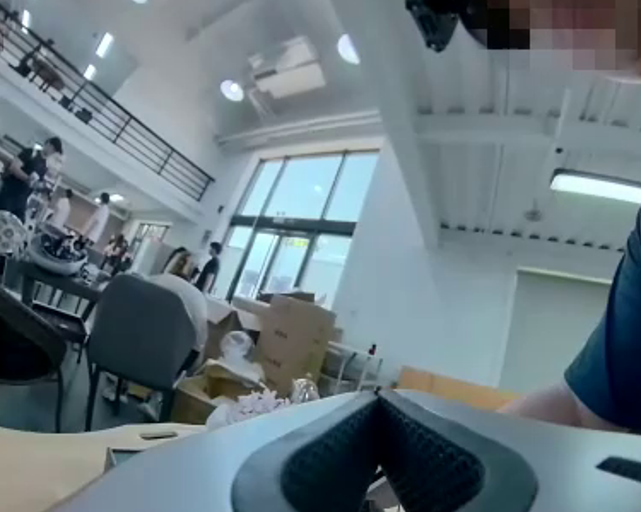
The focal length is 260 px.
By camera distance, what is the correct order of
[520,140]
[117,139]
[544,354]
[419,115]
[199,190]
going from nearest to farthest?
[520,140], [419,115], [544,354], [117,139], [199,190]

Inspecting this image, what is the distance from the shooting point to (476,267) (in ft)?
10.118

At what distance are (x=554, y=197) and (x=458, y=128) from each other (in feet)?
4.609

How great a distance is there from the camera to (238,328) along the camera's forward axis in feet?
7.753

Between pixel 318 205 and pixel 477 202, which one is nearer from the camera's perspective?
pixel 477 202

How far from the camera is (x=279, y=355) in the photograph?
2.327 metres

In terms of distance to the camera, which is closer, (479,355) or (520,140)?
(520,140)

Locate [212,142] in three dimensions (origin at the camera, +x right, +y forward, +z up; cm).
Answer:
(-279.5, 619.9, 291.7)

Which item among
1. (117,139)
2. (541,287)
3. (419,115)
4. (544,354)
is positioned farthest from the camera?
(117,139)

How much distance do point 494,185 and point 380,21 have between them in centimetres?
193.8

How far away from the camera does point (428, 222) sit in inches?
116.13

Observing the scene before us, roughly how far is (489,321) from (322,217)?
125.79 inches

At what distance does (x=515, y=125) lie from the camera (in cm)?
143.9

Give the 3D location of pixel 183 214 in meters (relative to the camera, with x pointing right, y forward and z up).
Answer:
(-3.267, 5.845, 1.001)

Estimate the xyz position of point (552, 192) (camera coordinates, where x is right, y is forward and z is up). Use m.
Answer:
(2.263, 1.944, 0.652)

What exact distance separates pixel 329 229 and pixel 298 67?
3231 mm

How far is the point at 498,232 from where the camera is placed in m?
3.042

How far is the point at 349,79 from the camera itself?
4.279m

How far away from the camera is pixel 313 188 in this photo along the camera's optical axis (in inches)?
200.28

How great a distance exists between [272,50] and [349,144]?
2.395 metres

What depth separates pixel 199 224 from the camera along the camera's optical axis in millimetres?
5982

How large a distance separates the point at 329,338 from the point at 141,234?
6153 millimetres

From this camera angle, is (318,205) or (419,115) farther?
(318,205)
